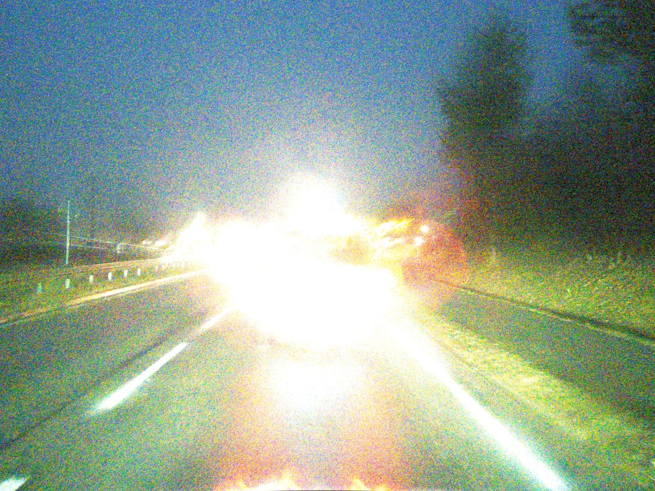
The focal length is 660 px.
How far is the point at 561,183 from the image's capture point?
23.6m

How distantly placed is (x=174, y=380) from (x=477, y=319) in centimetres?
755

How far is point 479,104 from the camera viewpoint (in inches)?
1111

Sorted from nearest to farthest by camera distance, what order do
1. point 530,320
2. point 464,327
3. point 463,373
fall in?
1. point 463,373
2. point 464,327
3. point 530,320

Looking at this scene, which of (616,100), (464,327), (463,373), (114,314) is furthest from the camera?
(616,100)

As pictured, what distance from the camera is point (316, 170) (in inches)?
329

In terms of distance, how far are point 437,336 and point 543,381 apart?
3.71 meters

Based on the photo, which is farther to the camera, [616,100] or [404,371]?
[616,100]

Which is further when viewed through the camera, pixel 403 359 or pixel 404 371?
pixel 403 359

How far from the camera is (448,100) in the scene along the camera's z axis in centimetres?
2861

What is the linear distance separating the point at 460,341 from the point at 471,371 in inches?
80.0

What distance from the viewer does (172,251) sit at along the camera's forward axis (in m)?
33.4

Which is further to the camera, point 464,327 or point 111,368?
point 464,327

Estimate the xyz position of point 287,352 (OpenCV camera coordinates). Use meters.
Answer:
(-0.55, 1.40, 9.09)

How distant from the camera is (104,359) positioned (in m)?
8.78

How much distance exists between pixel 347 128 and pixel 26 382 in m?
4.38

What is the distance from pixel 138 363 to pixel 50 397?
72.8 inches

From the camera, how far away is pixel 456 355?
9.05 meters

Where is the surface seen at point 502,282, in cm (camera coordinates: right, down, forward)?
(615, 124, 2336)

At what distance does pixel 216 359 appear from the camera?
8.80m

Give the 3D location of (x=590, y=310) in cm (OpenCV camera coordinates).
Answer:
(624, 147, 1575)

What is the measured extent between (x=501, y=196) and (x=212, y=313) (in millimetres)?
17626

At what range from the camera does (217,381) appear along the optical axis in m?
7.57
